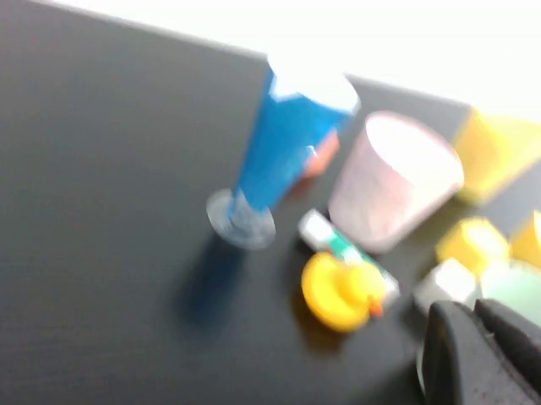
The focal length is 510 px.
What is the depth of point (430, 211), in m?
0.472
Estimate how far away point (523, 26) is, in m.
0.749
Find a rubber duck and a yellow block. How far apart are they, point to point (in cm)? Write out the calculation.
Rubber duck: at (342, 293), depth: about 31.7 cm
Yellow block: at (474, 242), depth: about 40.4 cm
Difference in the image plane: about 11.7 cm
Depth difference = 40.4 - 31.7 = 8.7 cm
Total distance = sqrt(difference in the image plane^2 + depth difference^2) = sqrt(11.7^2 + 8.7^2) = 14.6 cm
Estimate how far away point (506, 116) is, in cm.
49.4
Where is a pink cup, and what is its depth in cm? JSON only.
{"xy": [382, 198], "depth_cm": 36.0}
